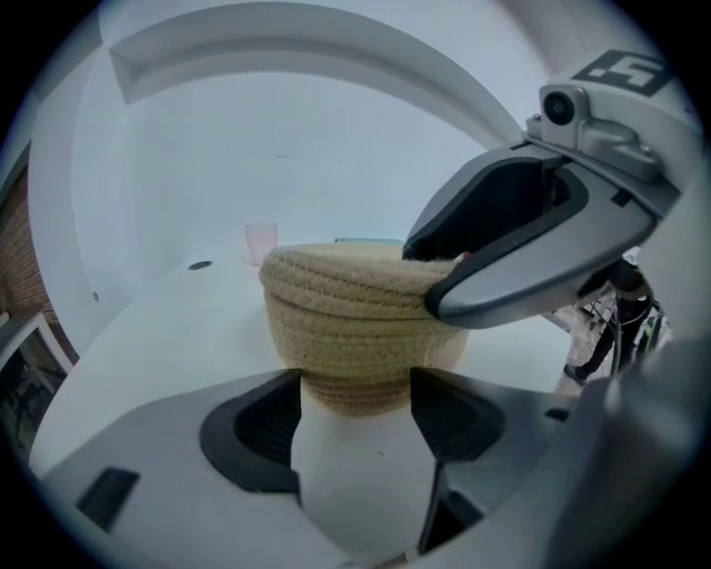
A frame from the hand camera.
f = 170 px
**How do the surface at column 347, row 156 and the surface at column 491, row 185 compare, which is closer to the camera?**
surface at column 491, row 185

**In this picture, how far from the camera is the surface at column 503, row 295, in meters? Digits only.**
0.043

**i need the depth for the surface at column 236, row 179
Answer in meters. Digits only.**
0.362

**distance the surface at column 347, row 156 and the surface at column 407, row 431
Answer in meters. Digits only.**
0.616

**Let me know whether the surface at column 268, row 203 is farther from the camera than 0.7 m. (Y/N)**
N

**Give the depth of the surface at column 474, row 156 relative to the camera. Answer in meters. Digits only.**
0.592

